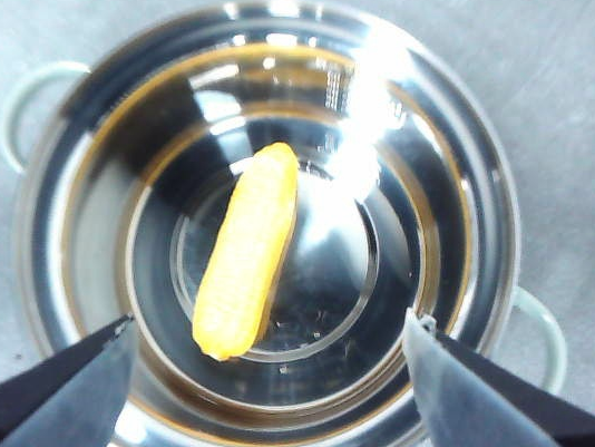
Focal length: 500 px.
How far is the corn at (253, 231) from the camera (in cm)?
28.3
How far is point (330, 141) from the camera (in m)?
0.316
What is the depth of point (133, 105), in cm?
26.6
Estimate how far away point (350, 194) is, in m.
0.335
